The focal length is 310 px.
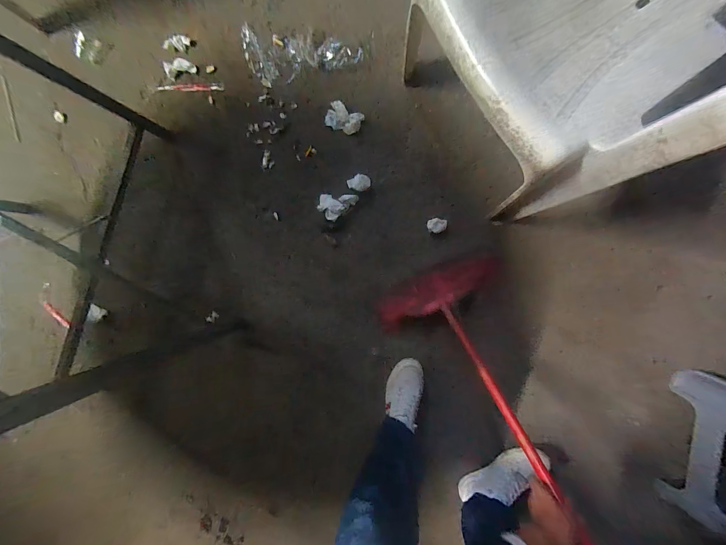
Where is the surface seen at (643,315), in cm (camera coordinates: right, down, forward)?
(80.8, 12.4, 90.0)

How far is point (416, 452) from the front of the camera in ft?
3.12

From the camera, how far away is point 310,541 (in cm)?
111.1

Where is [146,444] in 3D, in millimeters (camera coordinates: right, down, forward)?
(-790, 628, 1140)

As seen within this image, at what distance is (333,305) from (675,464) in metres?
1.02

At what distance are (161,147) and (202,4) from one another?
45.8cm

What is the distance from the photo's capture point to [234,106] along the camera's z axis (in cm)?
96.7

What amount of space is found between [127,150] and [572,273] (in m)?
1.36

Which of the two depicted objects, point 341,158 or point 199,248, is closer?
point 341,158

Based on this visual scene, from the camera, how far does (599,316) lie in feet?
3.00

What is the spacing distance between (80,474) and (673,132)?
1494 mm

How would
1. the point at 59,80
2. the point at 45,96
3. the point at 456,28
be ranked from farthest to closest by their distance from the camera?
1. the point at 45,96
2. the point at 59,80
3. the point at 456,28

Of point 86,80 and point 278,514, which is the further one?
point 278,514

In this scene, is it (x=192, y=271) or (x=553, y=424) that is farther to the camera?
(x=192, y=271)

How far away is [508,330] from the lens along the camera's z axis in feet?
3.08

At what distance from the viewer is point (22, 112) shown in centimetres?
101.8

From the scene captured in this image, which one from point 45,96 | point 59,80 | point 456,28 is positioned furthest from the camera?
point 45,96

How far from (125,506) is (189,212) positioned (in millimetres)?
1001

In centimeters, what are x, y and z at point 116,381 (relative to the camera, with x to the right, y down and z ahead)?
(-76.3, 33.7, 96.5)

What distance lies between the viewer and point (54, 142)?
41.80 inches

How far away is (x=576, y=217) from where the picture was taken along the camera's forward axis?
2.893 ft

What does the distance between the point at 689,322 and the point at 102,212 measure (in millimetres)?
1772

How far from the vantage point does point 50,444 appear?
31.31 inches
